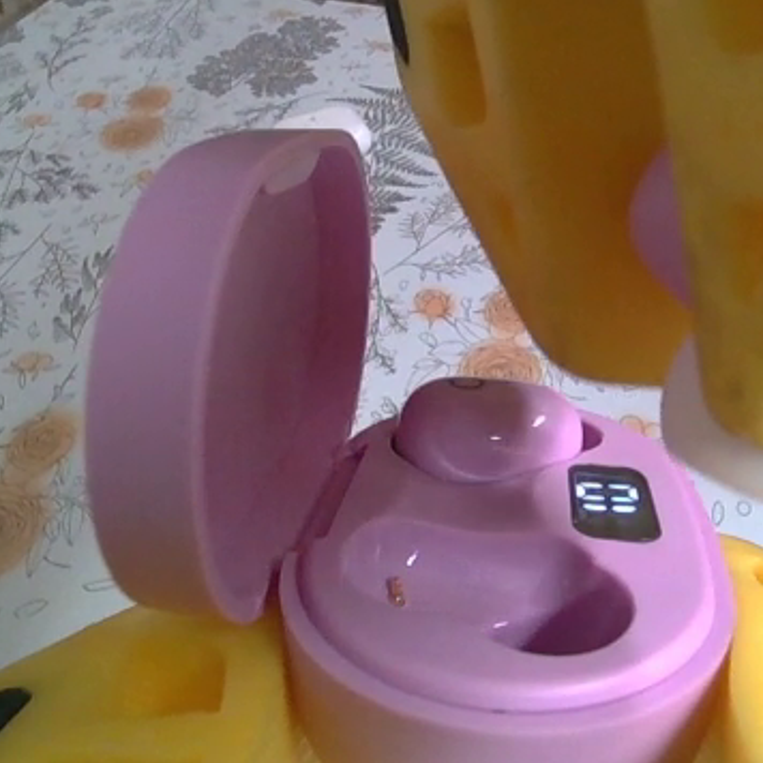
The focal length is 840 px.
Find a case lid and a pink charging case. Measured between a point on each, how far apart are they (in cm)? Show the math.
Case lid: at (234, 455), depth ≈ 7.6 cm
Pink charging case: at (496, 566), depth ≈ 7.3 cm
Gap in the image plane ≈ 2.6 cm
Depth gap = 7.6 - 7.3 = 0.3 cm
Straight-line distance = sqrt(gap in the image plane^2 + depth gap^2) = sqrt(2.6^2 + 0.3^2) = 2.6 cm
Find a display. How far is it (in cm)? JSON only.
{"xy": [611, 496], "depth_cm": 8.3}
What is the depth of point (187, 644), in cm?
6.8
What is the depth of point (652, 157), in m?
0.06
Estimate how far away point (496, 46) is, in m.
0.06
